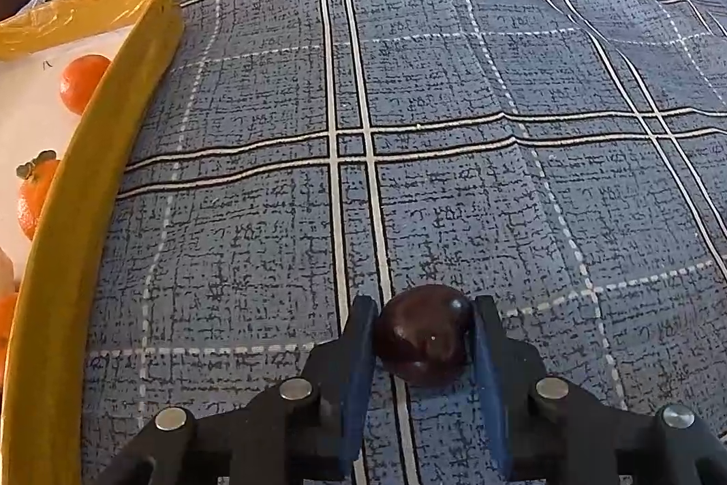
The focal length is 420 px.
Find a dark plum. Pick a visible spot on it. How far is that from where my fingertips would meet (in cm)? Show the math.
Where the fingertips would meet: at (422, 308), depth ≈ 13.1 cm
Dark plum: at (422, 342), depth ≈ 10.8 cm
Forward = object depth - fingertip depth = 10.8 - 13.1 = -2.3 cm
Right of the fingertips ≈ 0.0 cm
Down from the fingertips ≈ 0.4 cm
Straight-line distance = √(forward² + right² + down²) = √((-2.3)² + 0.0² + 0.4²) = 2.3 cm
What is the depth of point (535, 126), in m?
0.19
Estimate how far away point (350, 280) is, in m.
0.14
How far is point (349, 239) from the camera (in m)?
0.14
